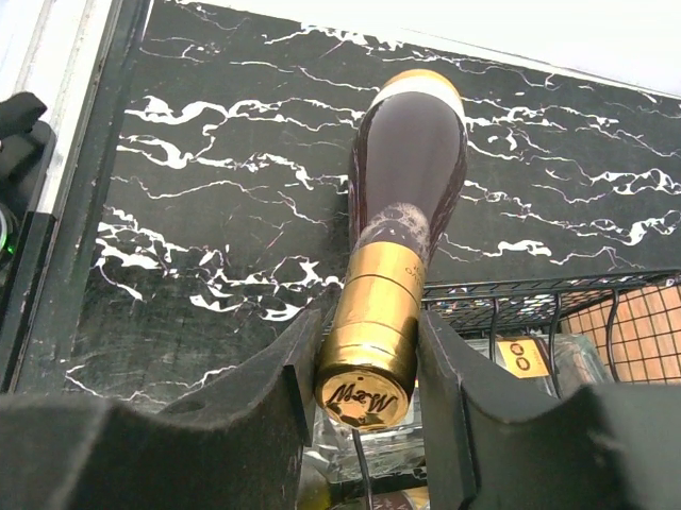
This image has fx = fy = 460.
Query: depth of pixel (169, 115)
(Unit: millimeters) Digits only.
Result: 385
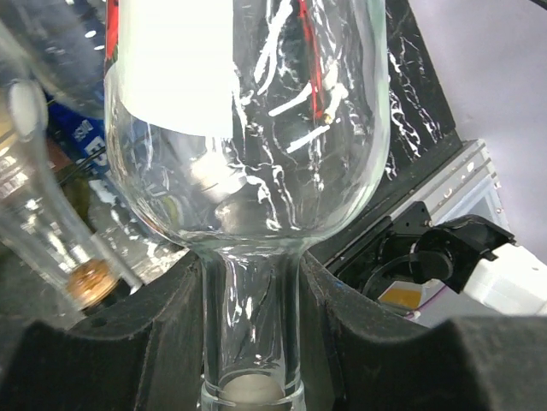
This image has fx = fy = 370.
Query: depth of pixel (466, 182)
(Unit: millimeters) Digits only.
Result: 638
